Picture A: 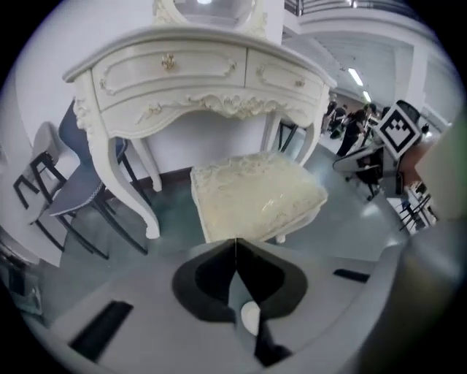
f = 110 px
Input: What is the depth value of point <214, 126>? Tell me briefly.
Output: Around 68.6 cm.
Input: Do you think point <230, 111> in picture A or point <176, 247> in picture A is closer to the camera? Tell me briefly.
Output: Point <230, 111> in picture A is nearer.
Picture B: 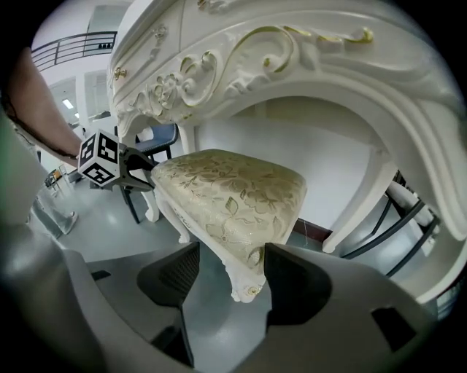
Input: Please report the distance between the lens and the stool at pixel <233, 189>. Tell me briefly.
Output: The stool at pixel <233, 189> sits about 16.4 cm away.
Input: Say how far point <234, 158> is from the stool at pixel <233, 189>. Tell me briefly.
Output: The distance is about 12.3 cm.
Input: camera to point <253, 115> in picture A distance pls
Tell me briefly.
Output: Point <253, 115> in picture A sits about 32.5 cm away.
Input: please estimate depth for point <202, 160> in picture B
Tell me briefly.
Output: Estimated at 26.0 cm.
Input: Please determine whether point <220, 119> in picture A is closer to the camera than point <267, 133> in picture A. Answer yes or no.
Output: yes
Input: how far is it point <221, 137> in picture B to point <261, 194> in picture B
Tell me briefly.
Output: Roughly 51.7 cm.
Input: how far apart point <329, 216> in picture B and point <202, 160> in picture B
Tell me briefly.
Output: Around 61.5 cm.
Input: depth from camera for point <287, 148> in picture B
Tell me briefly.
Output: 42.2 cm, roughly.
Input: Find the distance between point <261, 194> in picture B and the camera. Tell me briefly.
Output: Roughly 15.3 cm.
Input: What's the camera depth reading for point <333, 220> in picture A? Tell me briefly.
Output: Approximately 68.2 cm.
